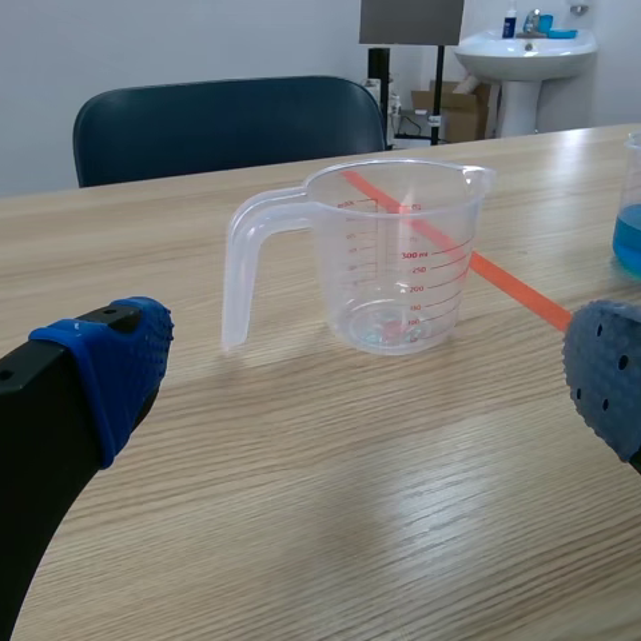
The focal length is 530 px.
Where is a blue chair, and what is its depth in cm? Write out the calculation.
Location: (221, 128)
Edges: (72, 142), (378, 105)
Size in the image = sqrt((378 - 72)^2 + (142 - 105)^2) = 308 px
Real size: about 42.4 cm
Depth = focal length * real size / size in the image = 530 * 42.4 / 308 = 73.0 cm
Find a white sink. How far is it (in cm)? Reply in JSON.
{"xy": [524, 51], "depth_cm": 171.2}
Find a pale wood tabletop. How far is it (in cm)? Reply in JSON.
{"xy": [287, 534], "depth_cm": 19.3}
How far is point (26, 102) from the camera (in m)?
1.15
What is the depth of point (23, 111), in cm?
115.7
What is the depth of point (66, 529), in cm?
19.5
